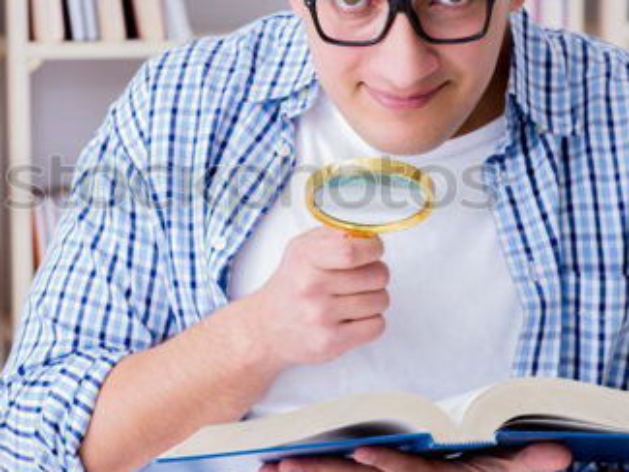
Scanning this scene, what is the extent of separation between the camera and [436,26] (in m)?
1.28

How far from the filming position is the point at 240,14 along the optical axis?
272 cm

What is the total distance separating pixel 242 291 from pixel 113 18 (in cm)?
104

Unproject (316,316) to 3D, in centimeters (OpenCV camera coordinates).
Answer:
(0, 6, 120)

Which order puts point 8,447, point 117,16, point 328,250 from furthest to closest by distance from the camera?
1. point 117,16
2. point 8,447
3. point 328,250

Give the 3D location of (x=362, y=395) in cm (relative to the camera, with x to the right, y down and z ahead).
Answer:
(3, 11, 108)

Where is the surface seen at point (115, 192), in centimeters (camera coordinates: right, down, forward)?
(-19, -4, 145)

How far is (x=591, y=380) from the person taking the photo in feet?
4.73

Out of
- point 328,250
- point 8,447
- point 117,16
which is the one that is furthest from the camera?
point 117,16

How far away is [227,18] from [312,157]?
1.30 m

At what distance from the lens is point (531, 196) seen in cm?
144

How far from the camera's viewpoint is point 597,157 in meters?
1.46

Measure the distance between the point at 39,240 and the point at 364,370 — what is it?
1136 mm

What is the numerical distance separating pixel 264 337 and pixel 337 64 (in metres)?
0.24

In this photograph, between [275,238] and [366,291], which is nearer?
[366,291]

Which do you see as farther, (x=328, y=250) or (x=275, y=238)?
(x=275, y=238)

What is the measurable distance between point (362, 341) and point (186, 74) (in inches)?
15.5

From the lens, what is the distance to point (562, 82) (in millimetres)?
1476

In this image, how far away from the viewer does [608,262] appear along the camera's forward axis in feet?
4.75

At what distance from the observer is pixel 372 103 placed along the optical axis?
131 cm

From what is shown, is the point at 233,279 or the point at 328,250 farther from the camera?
the point at 233,279

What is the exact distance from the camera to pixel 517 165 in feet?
4.77

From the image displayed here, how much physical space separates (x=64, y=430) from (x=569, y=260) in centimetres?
48
